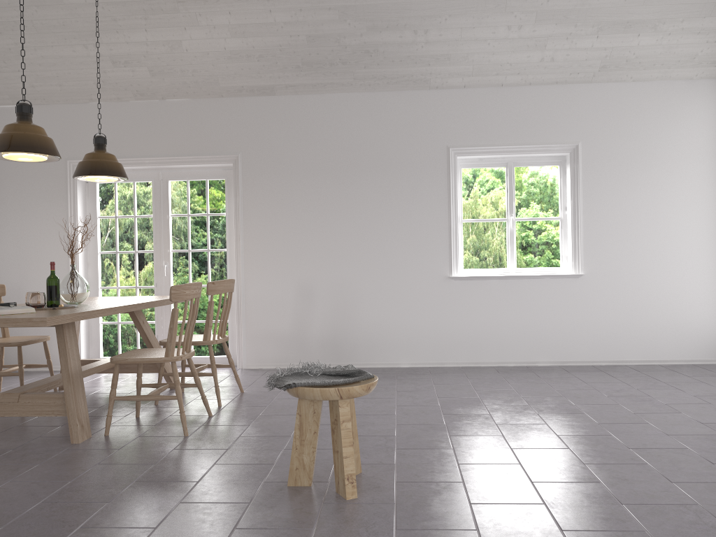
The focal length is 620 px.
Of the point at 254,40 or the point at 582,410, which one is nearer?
the point at 582,410

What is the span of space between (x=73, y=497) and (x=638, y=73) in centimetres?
559

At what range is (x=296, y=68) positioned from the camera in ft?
18.8

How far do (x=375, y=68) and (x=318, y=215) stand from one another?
146cm

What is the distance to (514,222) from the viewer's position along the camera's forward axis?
6047mm

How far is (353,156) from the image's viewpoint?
595 centimetres

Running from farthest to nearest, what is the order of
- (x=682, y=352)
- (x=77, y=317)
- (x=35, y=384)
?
(x=682, y=352), (x=35, y=384), (x=77, y=317)

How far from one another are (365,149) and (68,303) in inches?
117

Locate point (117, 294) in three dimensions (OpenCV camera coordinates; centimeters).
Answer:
(-245, 27, 631)

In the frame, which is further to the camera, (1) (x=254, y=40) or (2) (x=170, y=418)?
(1) (x=254, y=40)

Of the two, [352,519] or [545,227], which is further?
[545,227]

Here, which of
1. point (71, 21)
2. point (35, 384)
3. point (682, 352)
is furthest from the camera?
point (682, 352)

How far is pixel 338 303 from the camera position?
597cm

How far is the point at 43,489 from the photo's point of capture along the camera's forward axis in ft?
9.24

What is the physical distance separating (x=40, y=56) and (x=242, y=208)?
7.42 feet

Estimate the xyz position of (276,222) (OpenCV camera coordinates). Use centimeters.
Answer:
(-79, -44, 600)

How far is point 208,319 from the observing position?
14.8 feet

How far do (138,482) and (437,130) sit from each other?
419 centimetres

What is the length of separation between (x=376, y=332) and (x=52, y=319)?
322cm

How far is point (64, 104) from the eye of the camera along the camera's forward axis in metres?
6.12

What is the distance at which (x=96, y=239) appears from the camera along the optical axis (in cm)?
631

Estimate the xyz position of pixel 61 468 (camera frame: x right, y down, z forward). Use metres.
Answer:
(-1.48, 1.00, 3.10)

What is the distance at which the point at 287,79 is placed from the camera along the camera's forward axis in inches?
229
